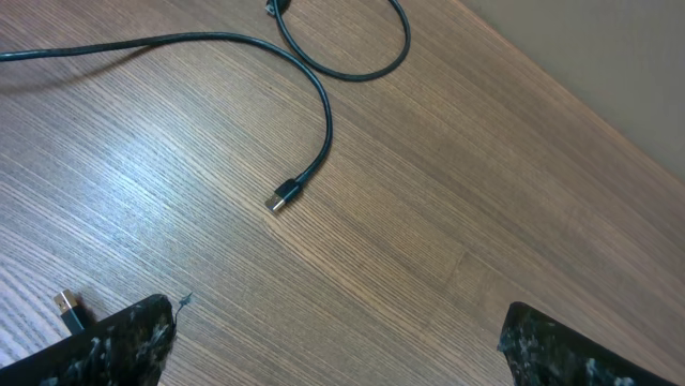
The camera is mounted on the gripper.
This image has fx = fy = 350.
- I need the approach-axis distance from the fingertips to the small metal plug located at (277, 201).
Options: 30.3 centimeters | 18.3 centimeters
- 18.3 centimeters
- Give the horizontal offset in the image from the fingertips to the small metal plug located at (277, 201).
Options: right: 5.3 centimeters | left: 5.3 centimeters
- left: 5.3 centimeters
